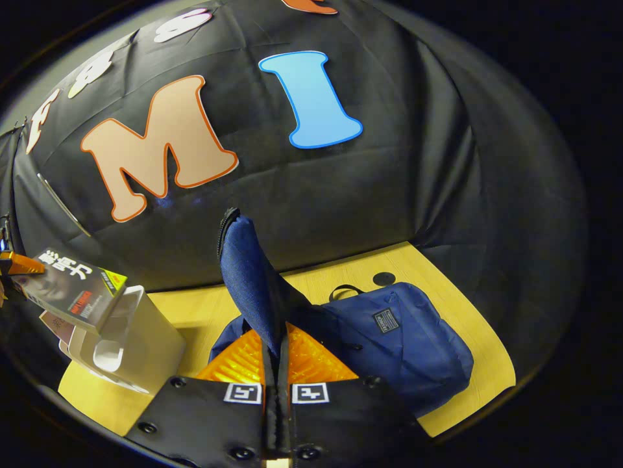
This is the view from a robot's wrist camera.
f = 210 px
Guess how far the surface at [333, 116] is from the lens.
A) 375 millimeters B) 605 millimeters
A
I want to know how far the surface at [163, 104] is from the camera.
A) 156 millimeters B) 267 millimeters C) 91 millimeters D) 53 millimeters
B
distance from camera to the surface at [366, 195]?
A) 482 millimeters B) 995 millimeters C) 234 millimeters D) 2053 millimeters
A
